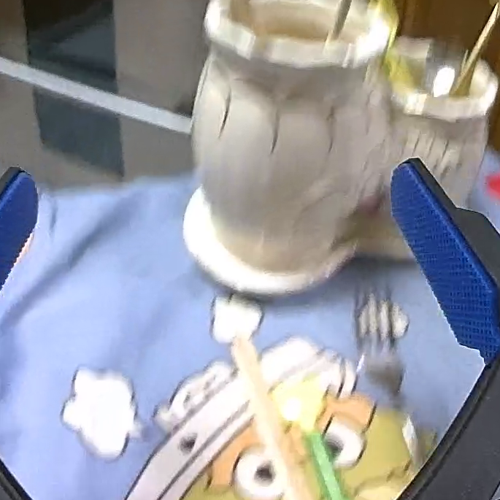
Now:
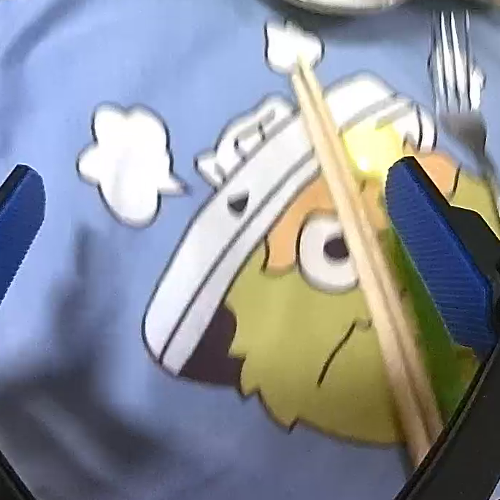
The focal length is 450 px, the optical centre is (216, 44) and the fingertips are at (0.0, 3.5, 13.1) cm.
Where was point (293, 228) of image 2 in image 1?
[231, 459]
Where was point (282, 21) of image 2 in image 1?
[228, 296]
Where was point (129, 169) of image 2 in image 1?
[101, 417]
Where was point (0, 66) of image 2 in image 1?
out of view
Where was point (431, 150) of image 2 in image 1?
[350, 394]
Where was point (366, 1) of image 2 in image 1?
[294, 282]
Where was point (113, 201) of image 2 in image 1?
[89, 442]
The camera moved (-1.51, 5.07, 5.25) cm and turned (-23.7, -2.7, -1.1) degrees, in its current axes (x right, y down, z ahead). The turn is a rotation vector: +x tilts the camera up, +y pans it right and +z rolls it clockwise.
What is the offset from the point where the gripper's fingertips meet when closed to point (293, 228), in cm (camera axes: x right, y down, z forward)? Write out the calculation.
Same point in image 1: (231, 459)
Lens distortion: too large to triangulate
Depth by eye ≈ 14.3 cm
Right of the camera ≈ 2.6 cm
Down from the camera ≈ 6.3 cm
From the fingertips = (right, down, depth) − fingertips = (2.6, 6.3, 14.3) − (0.0, 3.5, 13.1) = (2.6, 2.8, 1.2) cm
Would the fingertips close on that exact spot? no
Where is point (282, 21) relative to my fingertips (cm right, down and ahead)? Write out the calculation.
Same point in image 1: (228, 296)
Lens distortion: too large to triangulate
Depth by eye ≈ 21.2 cm
Right of the camera = (x − centre x) × depth / focal length = (282 − 216) × 21.2 / 450 = 3.1 cm
Down from the camera = (y − centre y) × depth / focal length = (21 − 44) × 21.2 / 450 = -1.1 cm
From the fingertips = (right, down, depth) − fingertips = (3.1, -1.1, 21.2) − (0.0, 3.5, 13.1) = (3.1, -4.6, 8.1) cm
Would the fingertips close on that exact spot? no
